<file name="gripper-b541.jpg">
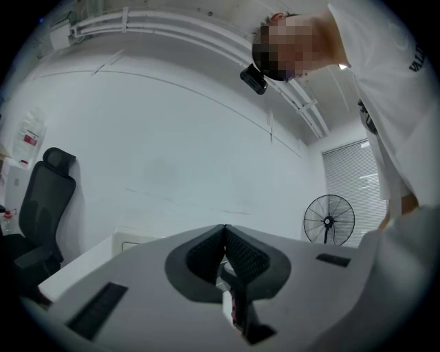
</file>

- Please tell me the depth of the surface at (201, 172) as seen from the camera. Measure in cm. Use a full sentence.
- The distance between the lens and the surface at (201, 172) is 78.6 centimetres.
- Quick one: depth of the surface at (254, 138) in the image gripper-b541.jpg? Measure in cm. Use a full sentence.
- The distance from the camera to the surface at (254, 138) in the image gripper-b541.jpg is 111.4 centimetres.
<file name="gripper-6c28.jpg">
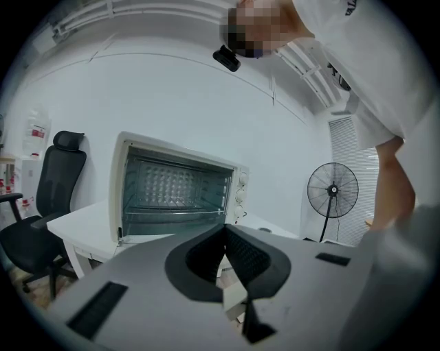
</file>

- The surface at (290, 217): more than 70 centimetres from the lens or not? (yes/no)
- Yes
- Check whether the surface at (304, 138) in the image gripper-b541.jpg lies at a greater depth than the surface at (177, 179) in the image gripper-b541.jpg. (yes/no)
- Yes
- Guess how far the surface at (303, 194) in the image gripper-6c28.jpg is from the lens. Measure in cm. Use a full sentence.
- The z-distance from the camera to the surface at (303, 194) in the image gripper-6c28.jpg is 140.8 centimetres.
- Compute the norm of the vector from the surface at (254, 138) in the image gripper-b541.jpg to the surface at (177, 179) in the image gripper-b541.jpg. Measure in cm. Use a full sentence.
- Going straight from the surface at (254, 138) in the image gripper-b541.jpg to the surface at (177, 179) in the image gripper-b541.jpg covers 90.8 centimetres.
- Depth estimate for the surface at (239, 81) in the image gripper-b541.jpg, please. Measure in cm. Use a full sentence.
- The estimated depth of the surface at (239, 81) in the image gripper-b541.jpg from the camera is 130.2 centimetres.
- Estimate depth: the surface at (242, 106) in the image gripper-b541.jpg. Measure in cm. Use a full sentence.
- The distance between the lens and the surface at (242, 106) in the image gripper-b541.jpg is 116.1 centimetres.
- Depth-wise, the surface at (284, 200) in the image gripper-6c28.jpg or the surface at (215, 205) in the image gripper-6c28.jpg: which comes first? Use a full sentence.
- Of the surface at (215, 205) in the image gripper-6c28.jpg and the surface at (284, 200) in the image gripper-6c28.jpg, the one nearer the lens is the surface at (215, 205) in the image gripper-6c28.jpg.
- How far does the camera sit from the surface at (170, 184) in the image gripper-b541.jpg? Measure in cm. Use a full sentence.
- From where the picture was taken, the surface at (170, 184) in the image gripper-b541.jpg is about 67.2 centimetres away.
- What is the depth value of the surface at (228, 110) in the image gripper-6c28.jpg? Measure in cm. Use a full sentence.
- In camera coordinates, the surface at (228, 110) in the image gripper-6c28.jpg has a depth of 86.7 centimetres.
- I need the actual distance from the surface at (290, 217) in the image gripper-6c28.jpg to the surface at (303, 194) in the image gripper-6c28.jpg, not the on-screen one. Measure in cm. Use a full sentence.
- The direct distance between the surface at (290, 217) in the image gripper-6c28.jpg and the surface at (303, 194) in the image gripper-6c28.jpg works out to 45.2 centimetres.
